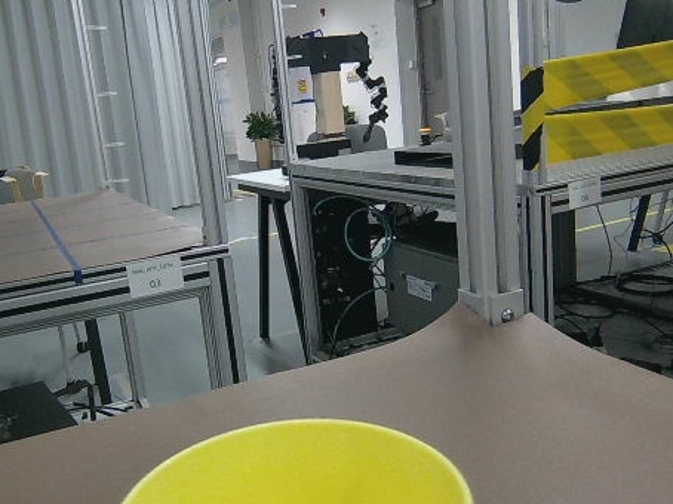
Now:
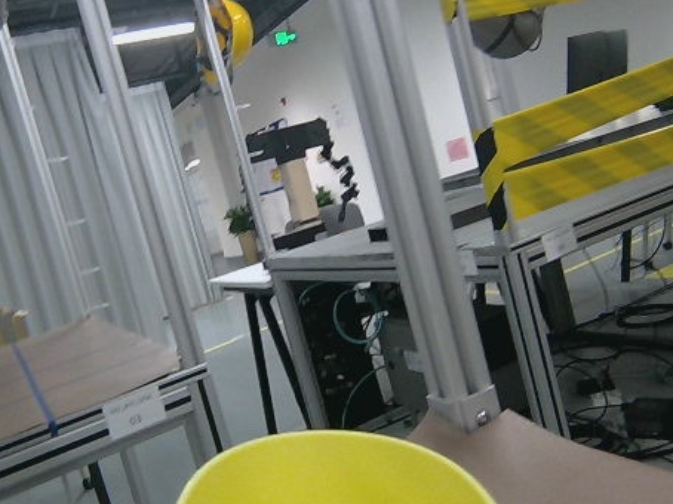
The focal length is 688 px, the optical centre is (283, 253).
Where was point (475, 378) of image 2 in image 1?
[507, 280]
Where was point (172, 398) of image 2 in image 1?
[192, 270]
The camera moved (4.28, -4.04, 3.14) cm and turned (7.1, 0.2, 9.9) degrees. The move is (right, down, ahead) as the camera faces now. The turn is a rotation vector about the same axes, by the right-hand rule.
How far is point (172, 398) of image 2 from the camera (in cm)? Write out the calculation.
Same point in image 1: (192, 270)
Lens distortion: small
With the camera's turn undone = (192, 270) rotated by (-7.1, -0.2, -9.9) degrees = (200, 372)
Shift in x = 200 - 172 = 28 px
Pixels from centre = 200 - 283 = -83 px
Depth = (focal length × move right - pixels from centre × move ahead) / shift = (688 × 4.28 - (-83) × 3.14) / 28 = (2944.64 - (-260.62)) / 28 = 3205.26 / 28 = 114.5 cm
